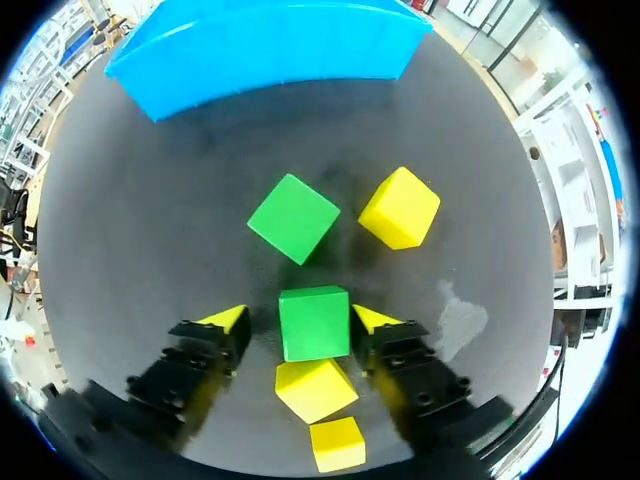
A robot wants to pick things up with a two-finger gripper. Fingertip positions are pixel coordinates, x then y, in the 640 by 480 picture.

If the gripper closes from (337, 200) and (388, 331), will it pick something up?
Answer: No

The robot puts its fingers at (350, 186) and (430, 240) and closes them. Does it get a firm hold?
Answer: Yes

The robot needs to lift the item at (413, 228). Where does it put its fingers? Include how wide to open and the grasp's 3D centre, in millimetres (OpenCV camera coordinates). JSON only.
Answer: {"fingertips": [[357, 185], [426, 240]], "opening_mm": 52, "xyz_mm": [48, -11, 110]}

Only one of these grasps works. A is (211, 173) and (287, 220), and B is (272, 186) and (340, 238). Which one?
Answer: B

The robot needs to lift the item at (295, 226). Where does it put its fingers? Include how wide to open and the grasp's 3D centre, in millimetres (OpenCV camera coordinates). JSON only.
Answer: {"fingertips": [[256, 197], [336, 256]], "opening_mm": 51, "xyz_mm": [-6, -4, 107]}

